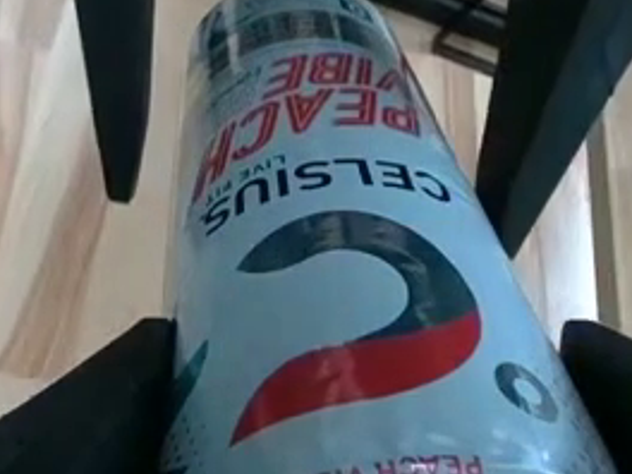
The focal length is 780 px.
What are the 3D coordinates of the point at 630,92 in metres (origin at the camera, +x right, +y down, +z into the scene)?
(0.142, -0.066, 0.351)

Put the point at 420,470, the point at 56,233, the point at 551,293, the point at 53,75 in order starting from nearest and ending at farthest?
1. the point at 420,470
2. the point at 551,293
3. the point at 56,233
4. the point at 53,75

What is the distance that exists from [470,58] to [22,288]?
329 millimetres

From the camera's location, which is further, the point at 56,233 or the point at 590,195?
the point at 56,233

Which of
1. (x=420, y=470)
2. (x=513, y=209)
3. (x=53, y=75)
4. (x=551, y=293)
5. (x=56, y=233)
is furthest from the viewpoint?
(x=53, y=75)

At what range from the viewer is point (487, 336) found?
83mm

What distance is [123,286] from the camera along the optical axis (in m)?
0.372

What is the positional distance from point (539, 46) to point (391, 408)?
0.293 ft

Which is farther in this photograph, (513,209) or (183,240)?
(513,209)

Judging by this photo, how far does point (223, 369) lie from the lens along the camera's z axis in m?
0.085

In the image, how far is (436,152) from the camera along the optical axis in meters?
0.115

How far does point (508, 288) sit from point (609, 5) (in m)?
0.059

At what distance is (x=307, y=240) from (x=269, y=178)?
0.049 feet

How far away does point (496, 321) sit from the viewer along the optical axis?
8.6cm

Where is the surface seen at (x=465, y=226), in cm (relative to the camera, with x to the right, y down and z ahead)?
(1.9, -0.1, 10.0)

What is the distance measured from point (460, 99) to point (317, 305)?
448 mm

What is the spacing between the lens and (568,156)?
0.437 ft

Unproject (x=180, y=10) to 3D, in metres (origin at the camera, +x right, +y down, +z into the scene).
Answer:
(-0.078, -0.130, 0.445)

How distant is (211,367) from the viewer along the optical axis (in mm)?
86

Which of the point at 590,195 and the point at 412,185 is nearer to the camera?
the point at 412,185

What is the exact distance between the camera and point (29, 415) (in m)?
0.076

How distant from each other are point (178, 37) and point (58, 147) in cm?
10.0

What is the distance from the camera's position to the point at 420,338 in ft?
0.262
